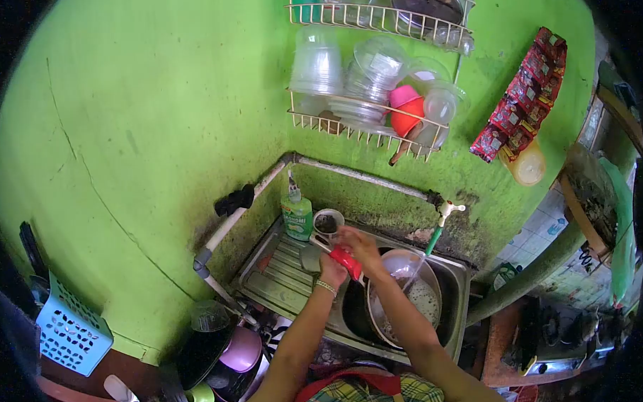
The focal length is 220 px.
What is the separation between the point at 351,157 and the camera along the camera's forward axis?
60.8 centimetres

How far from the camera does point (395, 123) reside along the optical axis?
40.9cm

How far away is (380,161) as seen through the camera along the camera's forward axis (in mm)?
576

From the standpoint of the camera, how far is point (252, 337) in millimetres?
470

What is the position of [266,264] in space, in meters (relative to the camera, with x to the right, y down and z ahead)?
(-0.178, 0.205, 0.672)

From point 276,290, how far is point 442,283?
1.895ft

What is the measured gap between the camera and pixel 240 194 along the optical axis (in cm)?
50.2

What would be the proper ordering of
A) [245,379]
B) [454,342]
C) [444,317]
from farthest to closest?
[444,317], [454,342], [245,379]

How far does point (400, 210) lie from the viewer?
65.7 cm

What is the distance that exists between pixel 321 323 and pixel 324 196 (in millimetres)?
460

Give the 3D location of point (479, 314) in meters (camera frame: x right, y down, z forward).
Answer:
(0.777, 0.545, 0.742)

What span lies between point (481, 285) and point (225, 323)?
1.075 m

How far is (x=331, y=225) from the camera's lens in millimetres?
758

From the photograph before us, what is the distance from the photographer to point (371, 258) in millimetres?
444

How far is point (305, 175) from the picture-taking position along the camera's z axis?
0.735 m

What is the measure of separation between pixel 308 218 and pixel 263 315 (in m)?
0.513

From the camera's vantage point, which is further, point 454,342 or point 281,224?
point 281,224

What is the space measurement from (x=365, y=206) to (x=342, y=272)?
0.271 meters

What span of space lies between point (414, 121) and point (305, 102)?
26.2 centimetres

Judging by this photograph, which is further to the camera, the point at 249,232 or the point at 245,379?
the point at 249,232

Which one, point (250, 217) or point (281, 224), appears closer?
point (250, 217)

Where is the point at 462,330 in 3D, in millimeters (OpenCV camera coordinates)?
(444, 402, 485)

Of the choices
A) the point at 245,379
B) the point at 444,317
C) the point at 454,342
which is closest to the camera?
the point at 245,379
